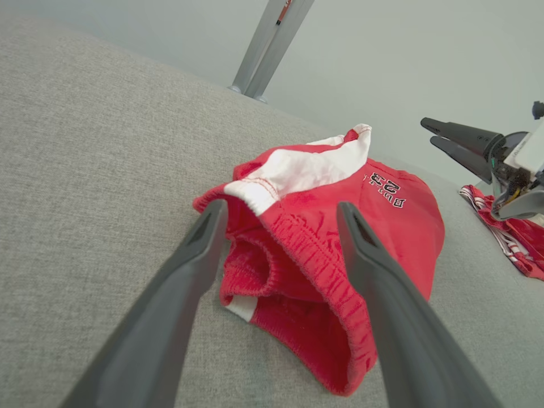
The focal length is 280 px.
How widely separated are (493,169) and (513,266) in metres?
0.272

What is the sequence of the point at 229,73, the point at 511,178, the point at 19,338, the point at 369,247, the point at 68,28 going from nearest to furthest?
1. the point at 369,247
2. the point at 19,338
3. the point at 511,178
4. the point at 68,28
5. the point at 229,73

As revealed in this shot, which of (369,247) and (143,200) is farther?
(143,200)

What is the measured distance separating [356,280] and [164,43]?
2.050 feet

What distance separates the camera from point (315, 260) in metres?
0.125

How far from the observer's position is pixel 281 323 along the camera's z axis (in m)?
0.161

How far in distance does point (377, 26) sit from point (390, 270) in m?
0.669

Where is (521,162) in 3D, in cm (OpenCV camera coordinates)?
(20.0, -3.3, 21.3)

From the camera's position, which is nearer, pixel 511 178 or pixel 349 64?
pixel 511 178

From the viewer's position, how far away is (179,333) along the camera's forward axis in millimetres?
67

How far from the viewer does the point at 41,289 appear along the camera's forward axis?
12.1 cm

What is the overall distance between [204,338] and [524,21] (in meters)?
0.916

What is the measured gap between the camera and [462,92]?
0.725 meters

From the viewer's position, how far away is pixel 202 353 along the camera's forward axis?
0.138 metres

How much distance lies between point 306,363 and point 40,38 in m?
0.329

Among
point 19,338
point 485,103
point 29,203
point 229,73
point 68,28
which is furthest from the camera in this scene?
point 485,103

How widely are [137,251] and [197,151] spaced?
0.330 ft

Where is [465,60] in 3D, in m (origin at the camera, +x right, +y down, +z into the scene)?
(0.481, -0.356, 0.655)

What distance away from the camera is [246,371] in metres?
0.143

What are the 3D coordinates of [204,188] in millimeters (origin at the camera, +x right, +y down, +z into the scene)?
(-48, -11, 202)

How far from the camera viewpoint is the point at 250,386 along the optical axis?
0.139 meters

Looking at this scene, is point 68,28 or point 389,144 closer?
point 68,28

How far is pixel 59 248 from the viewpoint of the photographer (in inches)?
5.28
